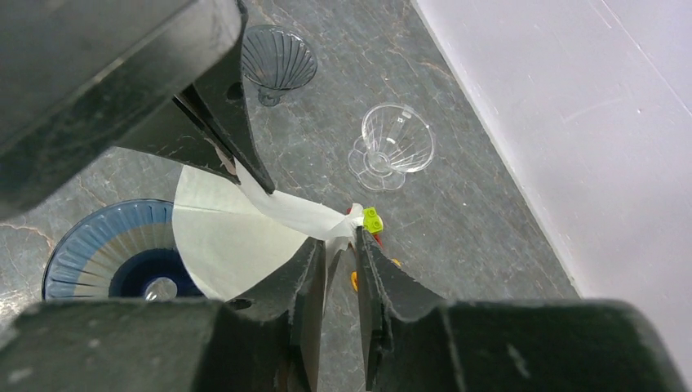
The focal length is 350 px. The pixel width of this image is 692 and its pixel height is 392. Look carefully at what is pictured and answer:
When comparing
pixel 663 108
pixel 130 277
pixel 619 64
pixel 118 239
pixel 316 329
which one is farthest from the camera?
pixel 619 64

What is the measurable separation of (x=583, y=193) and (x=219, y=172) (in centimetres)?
57.6

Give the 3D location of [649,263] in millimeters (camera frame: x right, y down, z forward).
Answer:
(422, 92, 484)

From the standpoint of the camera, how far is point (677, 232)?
17.71 inches

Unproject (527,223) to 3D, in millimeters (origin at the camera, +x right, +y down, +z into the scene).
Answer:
(303, 43, 581)

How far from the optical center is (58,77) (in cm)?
3.6

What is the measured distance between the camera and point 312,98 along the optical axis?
552mm

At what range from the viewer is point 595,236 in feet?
1.768

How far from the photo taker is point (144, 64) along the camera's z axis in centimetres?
4.0

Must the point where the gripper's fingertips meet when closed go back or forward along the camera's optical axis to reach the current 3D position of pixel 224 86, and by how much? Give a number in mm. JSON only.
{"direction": "back", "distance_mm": 32}

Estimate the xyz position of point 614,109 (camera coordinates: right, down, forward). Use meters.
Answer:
(0.372, -0.120, 0.481)

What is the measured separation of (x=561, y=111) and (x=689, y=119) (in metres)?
0.154

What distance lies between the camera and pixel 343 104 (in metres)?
0.565

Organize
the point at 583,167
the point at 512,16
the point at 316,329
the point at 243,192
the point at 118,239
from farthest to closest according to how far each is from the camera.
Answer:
the point at 512,16, the point at 583,167, the point at 118,239, the point at 243,192, the point at 316,329

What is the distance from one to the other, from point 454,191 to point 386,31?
339 millimetres

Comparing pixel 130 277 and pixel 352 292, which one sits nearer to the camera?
pixel 130 277

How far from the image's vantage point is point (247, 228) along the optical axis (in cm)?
19.0

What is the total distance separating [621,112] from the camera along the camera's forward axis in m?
0.475

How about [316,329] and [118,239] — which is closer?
[316,329]

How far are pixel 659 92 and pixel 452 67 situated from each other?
332 millimetres

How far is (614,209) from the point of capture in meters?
0.507

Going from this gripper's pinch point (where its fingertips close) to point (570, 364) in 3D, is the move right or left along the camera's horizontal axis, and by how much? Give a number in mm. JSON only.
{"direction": "right", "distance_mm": 21}

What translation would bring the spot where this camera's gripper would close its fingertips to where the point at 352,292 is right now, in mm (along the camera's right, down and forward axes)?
(11, 104, 296)

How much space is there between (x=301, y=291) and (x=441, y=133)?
22.28 inches

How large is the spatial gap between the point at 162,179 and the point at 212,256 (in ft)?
0.965

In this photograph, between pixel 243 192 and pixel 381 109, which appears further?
pixel 381 109

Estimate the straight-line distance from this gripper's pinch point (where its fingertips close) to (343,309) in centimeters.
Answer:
31.0
